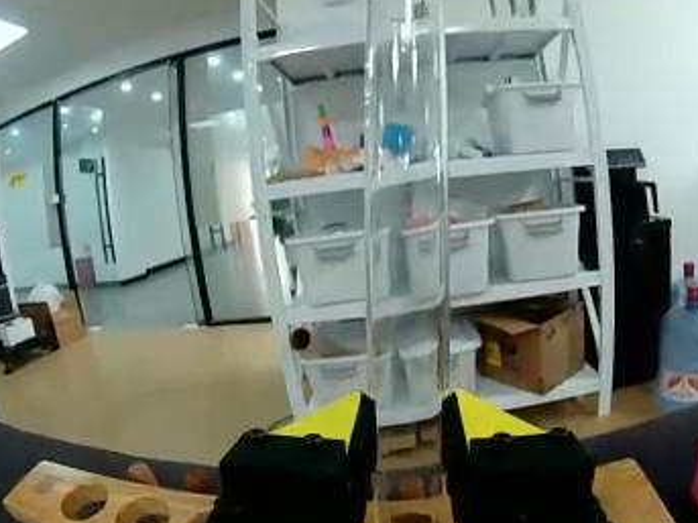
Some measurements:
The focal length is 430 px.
**Question:** What distance is the spot at pixel 110,300 from the camera at?
A) 3.9 meters B) 2.0 meters
**Answer:** A

**Question:** The spot at pixel 137,450 is how far from the camera?
A) 0.2 meters B) 1.7 meters C) 0.8 meters D) 0.3 meters
**Answer:** B

**Question:** Compute the depth of the spot at pixel 283,302 in camera coordinates.
A) 2.9 meters B) 2.1 meters C) 1.0 meters D) 1.5 meters
**Answer:** D

**Question:** Tell me how far into the scene the spot at pixel 289,90 sits, measured from the camera.
A) 3.0 meters B) 1.0 meters C) 1.8 meters
**Answer:** C

**Question:** Measure how far the spot at pixel 283,302 and the spot at pixel 110,300 are from each other.
A) 3.3 meters B) 6.1 meters
**Answer:** A

